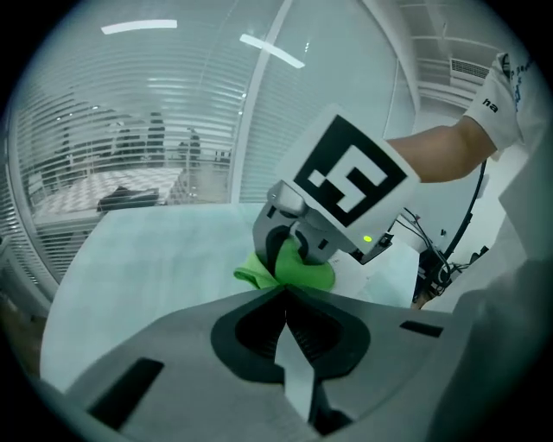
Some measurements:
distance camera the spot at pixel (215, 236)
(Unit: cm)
Approximately 29.7 cm.
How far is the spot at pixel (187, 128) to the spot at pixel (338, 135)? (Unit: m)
Straight line: 0.462 m.
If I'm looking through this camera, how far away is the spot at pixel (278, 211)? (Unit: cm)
I'd estimate 14.5 cm.
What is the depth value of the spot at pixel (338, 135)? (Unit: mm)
Roughly 78 mm.
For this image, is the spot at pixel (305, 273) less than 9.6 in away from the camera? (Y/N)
Y
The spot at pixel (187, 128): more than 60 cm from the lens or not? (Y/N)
N
